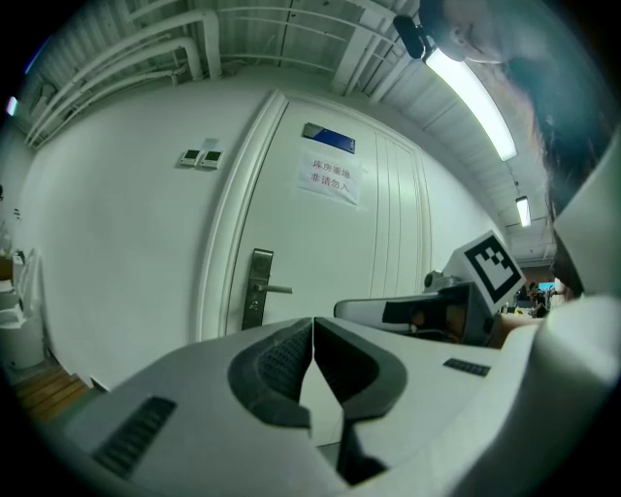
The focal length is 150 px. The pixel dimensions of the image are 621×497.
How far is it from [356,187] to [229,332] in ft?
2.680

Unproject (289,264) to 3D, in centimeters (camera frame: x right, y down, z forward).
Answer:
(-8.3, 6.3, 53.9)

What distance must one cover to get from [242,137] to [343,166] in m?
0.506

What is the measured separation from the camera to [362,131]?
0.739 metres

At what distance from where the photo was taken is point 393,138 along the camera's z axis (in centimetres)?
80.8

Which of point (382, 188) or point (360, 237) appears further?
point (382, 188)

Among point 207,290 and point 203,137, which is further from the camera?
point 203,137

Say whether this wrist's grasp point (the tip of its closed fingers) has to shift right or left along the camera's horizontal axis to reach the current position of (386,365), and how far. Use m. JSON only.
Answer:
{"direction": "right", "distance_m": 0.023}

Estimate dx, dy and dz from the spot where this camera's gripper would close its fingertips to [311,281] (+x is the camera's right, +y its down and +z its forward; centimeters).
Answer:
(-0.8, 7.5, 44.3)

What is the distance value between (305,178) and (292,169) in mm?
68

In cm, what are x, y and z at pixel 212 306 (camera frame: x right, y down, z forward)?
(-34.7, 20.6, 43.8)

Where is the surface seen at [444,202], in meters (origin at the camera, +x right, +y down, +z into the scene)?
(1.036, -0.354, 0.883)

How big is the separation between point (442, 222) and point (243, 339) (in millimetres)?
1248

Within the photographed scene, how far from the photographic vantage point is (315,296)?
54.9cm

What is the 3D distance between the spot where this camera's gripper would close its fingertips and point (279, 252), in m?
0.444

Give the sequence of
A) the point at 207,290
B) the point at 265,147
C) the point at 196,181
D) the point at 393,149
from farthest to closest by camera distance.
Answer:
1. the point at 393,149
2. the point at 265,147
3. the point at 196,181
4. the point at 207,290

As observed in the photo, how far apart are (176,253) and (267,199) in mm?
411

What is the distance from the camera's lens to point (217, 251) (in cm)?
46.4

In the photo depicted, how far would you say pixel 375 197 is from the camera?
2.247 feet

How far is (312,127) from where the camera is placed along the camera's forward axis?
64.6cm

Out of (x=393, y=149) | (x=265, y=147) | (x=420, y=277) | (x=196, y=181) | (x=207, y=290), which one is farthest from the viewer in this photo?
(x=393, y=149)

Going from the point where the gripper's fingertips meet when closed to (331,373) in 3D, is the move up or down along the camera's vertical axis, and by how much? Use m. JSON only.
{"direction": "down", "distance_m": 0.032}

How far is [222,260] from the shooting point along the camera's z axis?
47.1 centimetres

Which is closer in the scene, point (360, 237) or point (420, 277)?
point (360, 237)

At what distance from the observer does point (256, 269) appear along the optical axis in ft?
1.627

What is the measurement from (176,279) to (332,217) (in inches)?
26.07

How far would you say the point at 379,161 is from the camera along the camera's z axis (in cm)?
73.3
